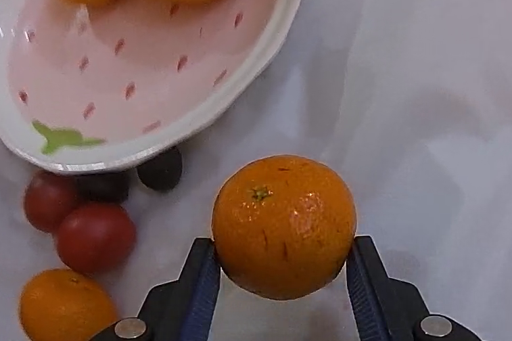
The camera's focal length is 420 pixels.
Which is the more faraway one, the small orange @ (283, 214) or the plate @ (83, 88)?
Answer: The plate.
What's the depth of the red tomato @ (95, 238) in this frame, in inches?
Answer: 6.5 inches.
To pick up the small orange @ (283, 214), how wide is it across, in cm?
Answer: 4.0 centimeters.
